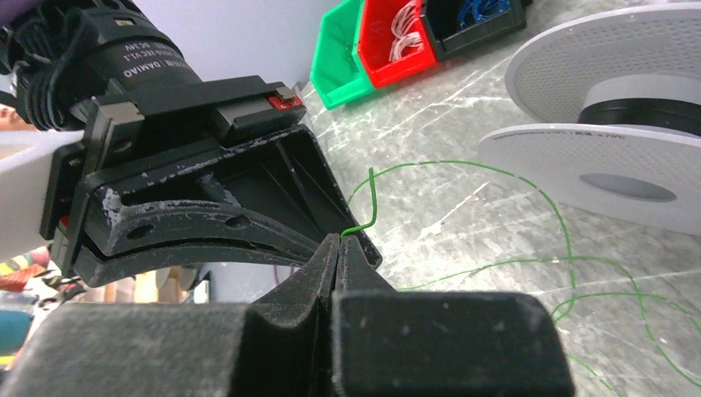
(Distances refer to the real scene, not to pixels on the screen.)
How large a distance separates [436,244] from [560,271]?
146 mm

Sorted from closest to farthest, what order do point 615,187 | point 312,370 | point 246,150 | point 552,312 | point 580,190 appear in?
point 312,370 → point 246,150 → point 615,187 → point 580,190 → point 552,312

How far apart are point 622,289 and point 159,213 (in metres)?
0.36

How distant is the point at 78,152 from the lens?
10.4cm

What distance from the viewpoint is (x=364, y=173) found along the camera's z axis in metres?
0.59

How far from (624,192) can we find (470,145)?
0.737ft

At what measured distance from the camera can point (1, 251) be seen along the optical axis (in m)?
0.12

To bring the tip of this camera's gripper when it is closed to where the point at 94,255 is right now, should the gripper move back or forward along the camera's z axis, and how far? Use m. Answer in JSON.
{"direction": "back", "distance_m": 0.032}

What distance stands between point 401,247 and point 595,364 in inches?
9.71

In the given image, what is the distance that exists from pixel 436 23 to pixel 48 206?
1.604 ft

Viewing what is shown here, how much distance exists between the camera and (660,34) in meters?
0.18

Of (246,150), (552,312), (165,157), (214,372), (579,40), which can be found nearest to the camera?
(214,372)

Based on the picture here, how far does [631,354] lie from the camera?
0.29m

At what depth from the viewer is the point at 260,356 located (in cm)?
4.0

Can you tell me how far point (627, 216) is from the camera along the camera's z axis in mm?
304

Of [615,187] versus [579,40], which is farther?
[615,187]

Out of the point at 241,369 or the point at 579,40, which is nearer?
the point at 241,369

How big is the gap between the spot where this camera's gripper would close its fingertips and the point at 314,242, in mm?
17

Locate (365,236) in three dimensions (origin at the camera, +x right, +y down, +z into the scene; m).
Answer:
(0.005, 0.020, 0.186)

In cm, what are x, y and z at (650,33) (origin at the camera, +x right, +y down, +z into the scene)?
(15.2, -8.4, 18.3)

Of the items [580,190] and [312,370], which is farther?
[580,190]

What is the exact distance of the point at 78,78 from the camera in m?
0.13

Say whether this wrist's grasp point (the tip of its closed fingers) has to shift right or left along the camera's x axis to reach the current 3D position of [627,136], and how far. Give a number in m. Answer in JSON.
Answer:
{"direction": "right", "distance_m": 0.132}

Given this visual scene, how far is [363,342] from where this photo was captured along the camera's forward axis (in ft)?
0.10

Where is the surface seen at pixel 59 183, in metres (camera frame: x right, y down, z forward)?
(-0.090, -0.004, 0.107)

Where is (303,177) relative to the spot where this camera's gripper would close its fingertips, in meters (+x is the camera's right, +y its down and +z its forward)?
(-0.020, -0.028, 0.028)

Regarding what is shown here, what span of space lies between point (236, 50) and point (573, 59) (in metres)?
0.69
